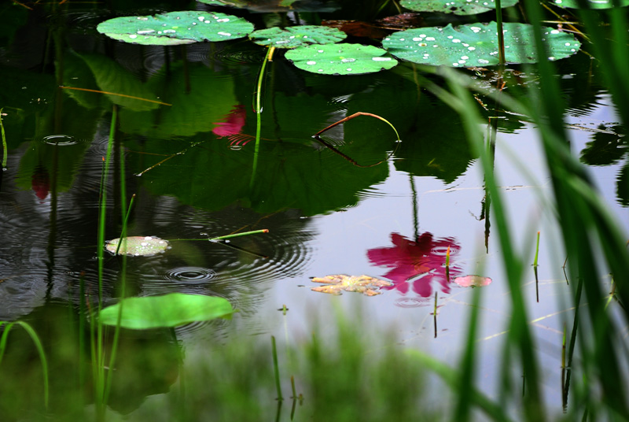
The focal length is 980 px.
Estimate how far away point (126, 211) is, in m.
2.203
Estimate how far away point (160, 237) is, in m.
2.099
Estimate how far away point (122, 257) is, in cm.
201.9
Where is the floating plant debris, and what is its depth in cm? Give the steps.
Position in the image: (351, 284)
Edges: (312, 280), (392, 285)
Size in pixels = √((392 − 312)² + (285 − 280)²) = 80 px
Physical size ≈ 15.8 cm
Depth = focal length × physical size ÷ size in pixels = 980 × 15.8 ÷ 80 = 193.6 cm
